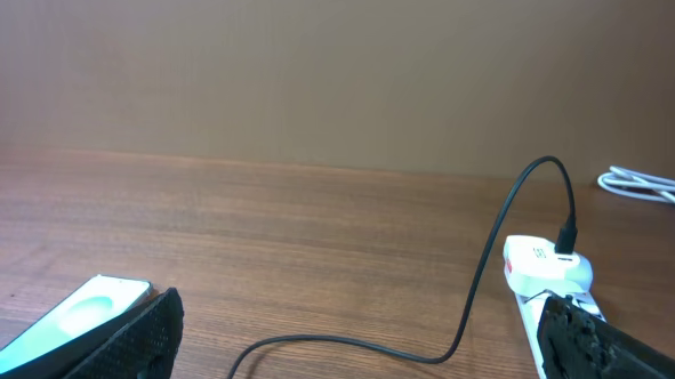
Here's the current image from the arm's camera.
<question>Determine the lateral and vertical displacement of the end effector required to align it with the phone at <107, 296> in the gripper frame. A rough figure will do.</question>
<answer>Move 9 inches left and 7 inches down.</answer>
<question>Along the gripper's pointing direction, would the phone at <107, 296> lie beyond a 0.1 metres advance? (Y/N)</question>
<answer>Y</answer>
